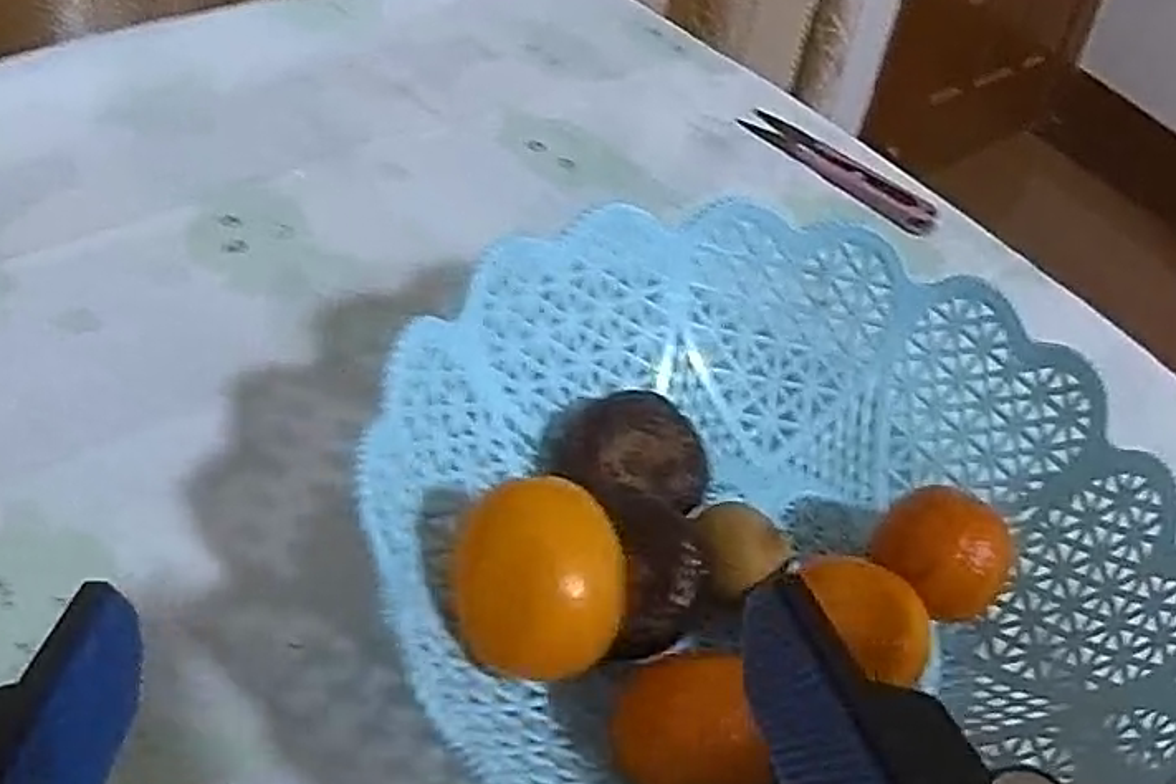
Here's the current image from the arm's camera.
For a 0.085 meters opening, is the orange near (538, 566) narrow enough? True or false?
True

Say which is nearer to the lens: the orange near (538, 566) or the light blue lattice basket near (832, 379). Tell me briefly.
It's the orange.

